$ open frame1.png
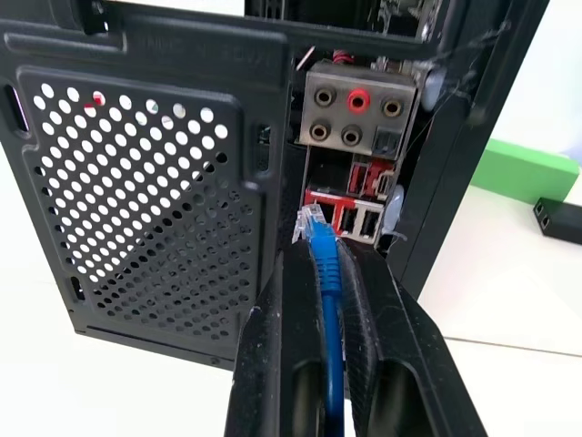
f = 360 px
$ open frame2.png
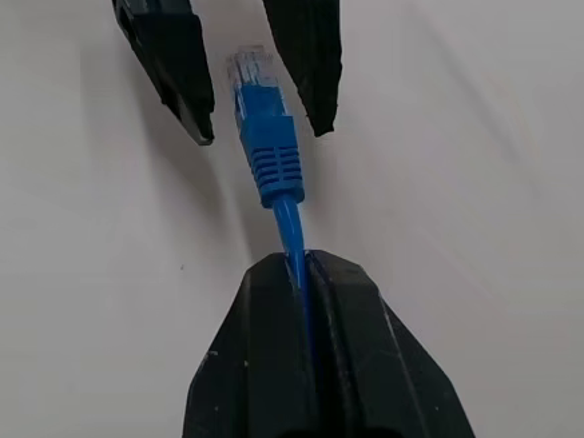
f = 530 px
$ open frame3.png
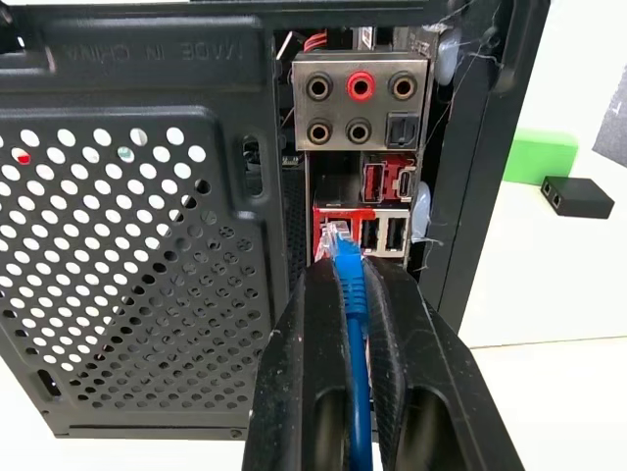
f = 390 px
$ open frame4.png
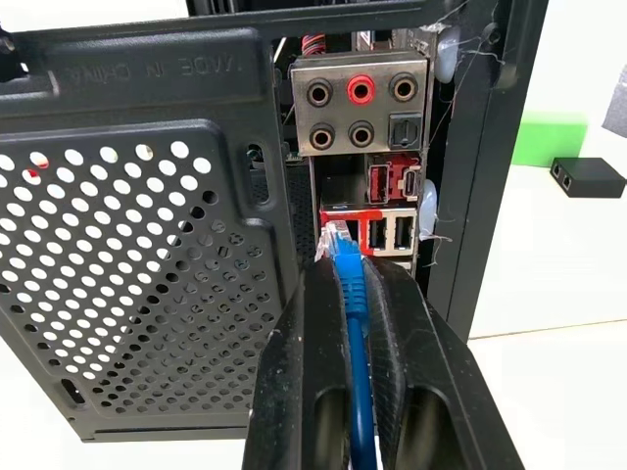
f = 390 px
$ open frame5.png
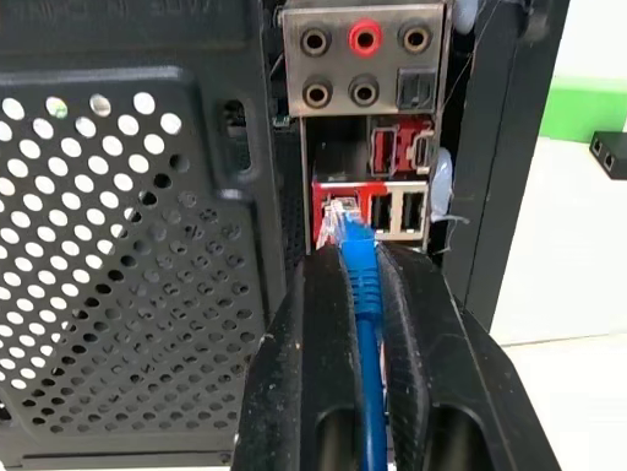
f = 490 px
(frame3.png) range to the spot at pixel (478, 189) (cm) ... 12
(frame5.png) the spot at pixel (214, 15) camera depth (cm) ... 10
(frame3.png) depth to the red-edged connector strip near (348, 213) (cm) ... 13
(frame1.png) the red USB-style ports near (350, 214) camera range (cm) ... 15
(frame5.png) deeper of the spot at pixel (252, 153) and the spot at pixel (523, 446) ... spot at pixel (252, 153)
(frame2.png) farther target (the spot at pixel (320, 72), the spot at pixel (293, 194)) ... spot at pixel (320, 72)
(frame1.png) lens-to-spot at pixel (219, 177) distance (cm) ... 15
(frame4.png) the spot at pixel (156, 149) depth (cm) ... 11
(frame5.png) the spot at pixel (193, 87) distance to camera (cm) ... 11
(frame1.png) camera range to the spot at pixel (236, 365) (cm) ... 6
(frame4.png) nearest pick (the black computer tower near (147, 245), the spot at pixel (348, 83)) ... spot at pixel (348, 83)
